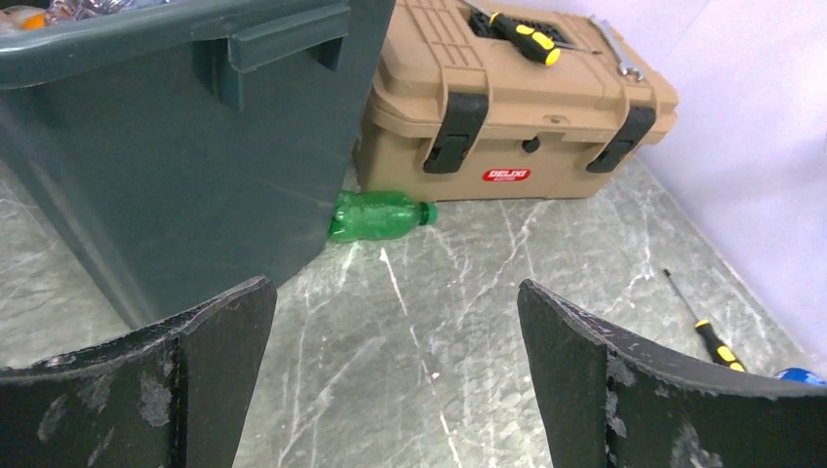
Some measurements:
**Question:** If someone looks at a mirrored copy of this photo, which side, left or right, should they search for the bin near x=181, y=106?
**Answer:** Right

**Question:** Starting from the middle of the photo, should the arm slide left or right to touch the bin near x=181, y=106?
**Answer:** Left

